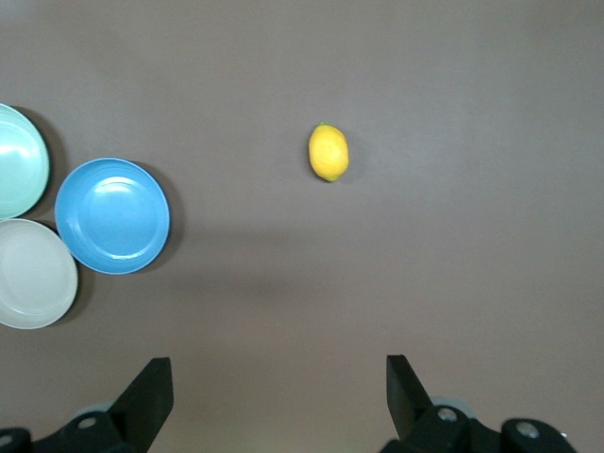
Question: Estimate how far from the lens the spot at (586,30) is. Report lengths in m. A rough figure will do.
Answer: 0.56 m

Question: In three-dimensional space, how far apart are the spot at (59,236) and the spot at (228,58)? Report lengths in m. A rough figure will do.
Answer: 0.43 m

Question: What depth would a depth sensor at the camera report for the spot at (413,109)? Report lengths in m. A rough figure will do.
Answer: 0.59 m

